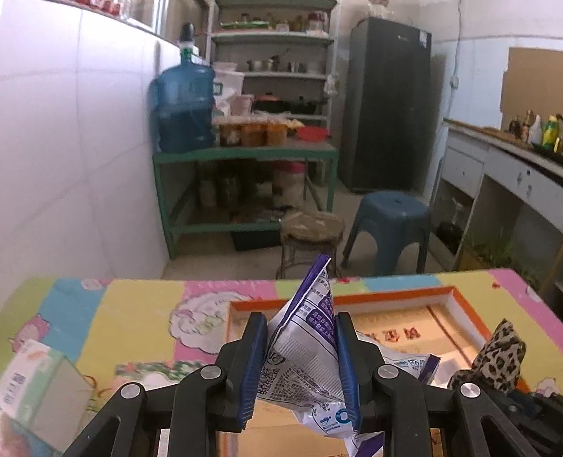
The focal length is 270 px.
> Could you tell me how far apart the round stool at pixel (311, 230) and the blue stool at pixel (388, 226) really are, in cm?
About 29.8cm.
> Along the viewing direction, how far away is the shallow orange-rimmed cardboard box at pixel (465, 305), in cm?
About 28.3cm.
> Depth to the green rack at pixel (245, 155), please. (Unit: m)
About 1.133m.
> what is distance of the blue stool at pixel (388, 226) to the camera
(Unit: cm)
About 98.2cm.
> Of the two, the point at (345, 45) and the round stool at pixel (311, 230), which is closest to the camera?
The round stool at pixel (311, 230).
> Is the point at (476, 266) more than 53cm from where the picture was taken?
Yes.
